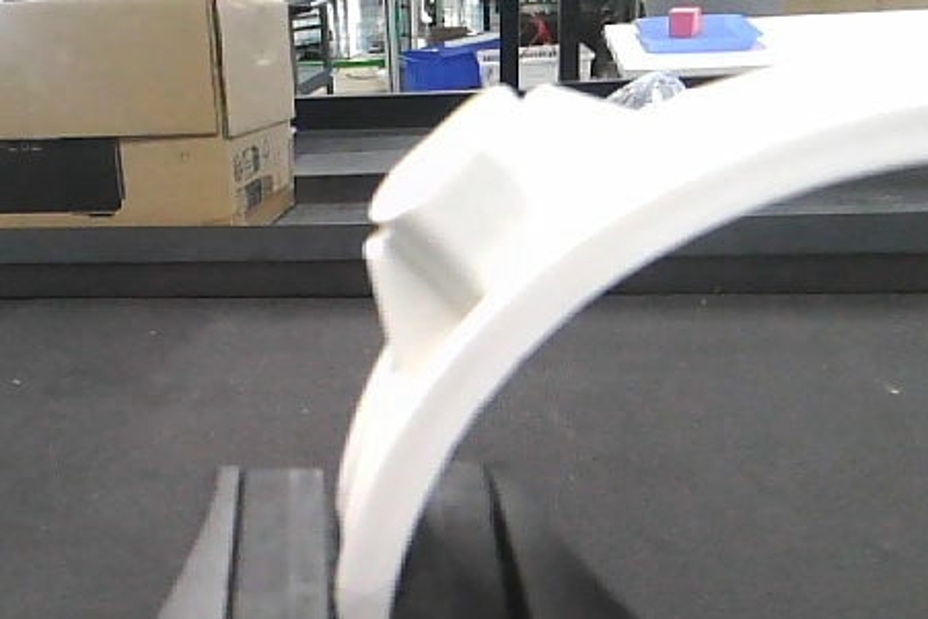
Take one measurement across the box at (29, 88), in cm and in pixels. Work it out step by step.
Physical size ≈ 21.4 cm
Opposite edges: (28, 3), (31, 225)
Size in the image = √((31 − 28)² + (225 − 3)²) = 222 px
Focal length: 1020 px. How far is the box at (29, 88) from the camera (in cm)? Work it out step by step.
Depth = focal length × physical size / size in the image = 1020 × 21.4 / 222 = 98.3 cm
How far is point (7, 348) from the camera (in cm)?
92.7
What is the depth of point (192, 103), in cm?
94.5
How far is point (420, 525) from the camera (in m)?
0.096
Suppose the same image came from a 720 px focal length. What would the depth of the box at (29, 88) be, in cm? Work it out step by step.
Depth = focal length × physical size / size in the image = 720 × 21.4 / 222 = 69.4 cm
